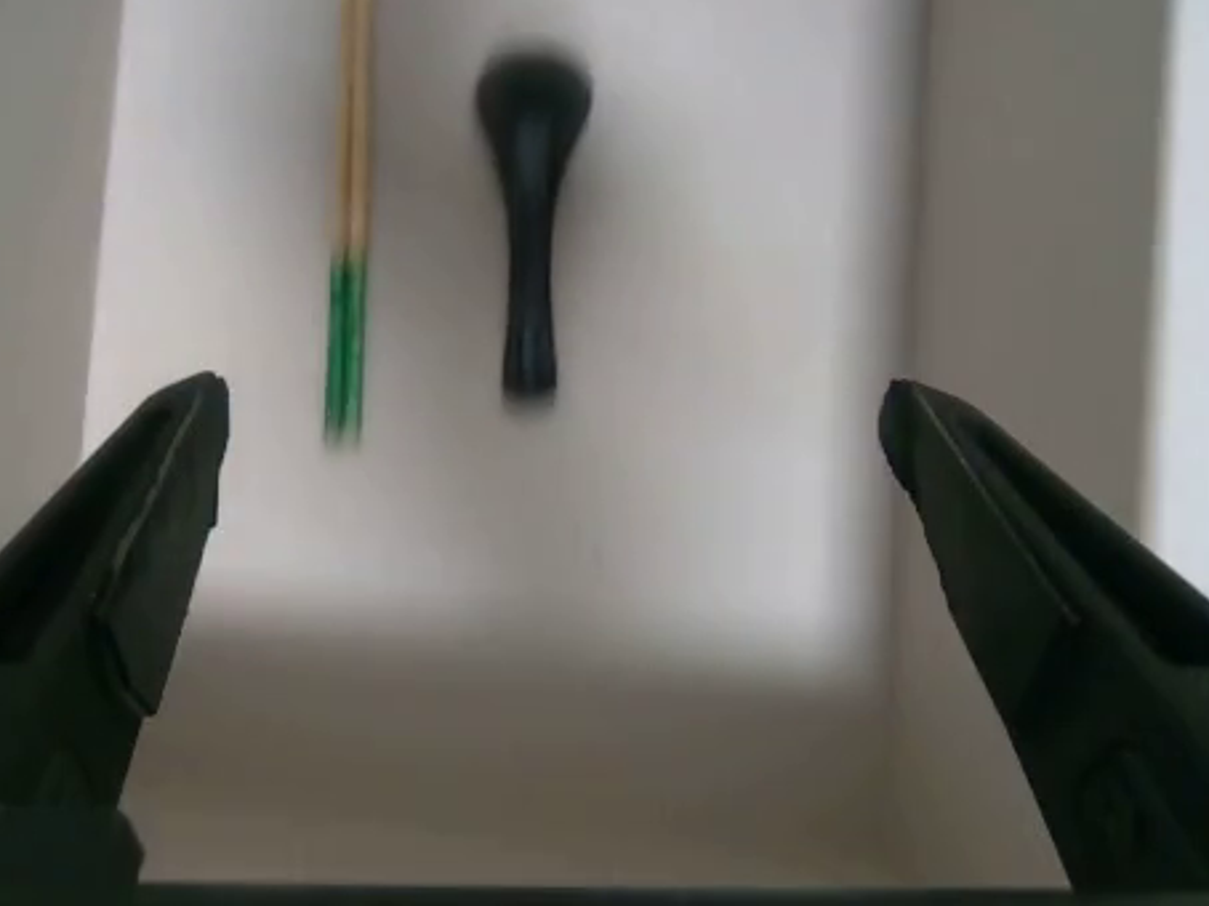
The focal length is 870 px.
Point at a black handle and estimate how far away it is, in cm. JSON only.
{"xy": [533, 89], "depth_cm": 34.6}
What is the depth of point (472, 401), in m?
0.367
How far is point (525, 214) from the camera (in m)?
0.356
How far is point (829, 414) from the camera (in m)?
0.337
